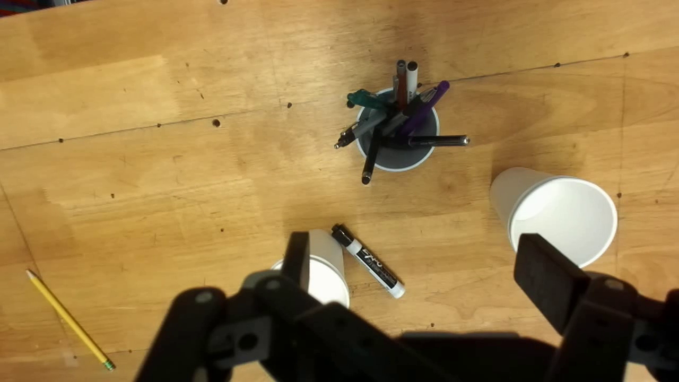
What's the 3D distance the point at 555,322 to the point at 33,71? [cm] Round it. I get 57 cm.
What's the 3D distance the point at 591,22 to the point at 191,192? [cm] Round it. I get 49 cm.
What's the 3D distance the point at 85,361 to the point at 156,181? [cm] Round it. I get 31 cm.
Tell me if the point at 555,322 is beyond 30 cm from the camera. No.
Tell me the distance from the viewpoint to the point at 85,361. [cm] Round it. I'd estimate 57 cm.
What is the depth value of the point at 33,71? [cm] Round it. That's 46 cm.
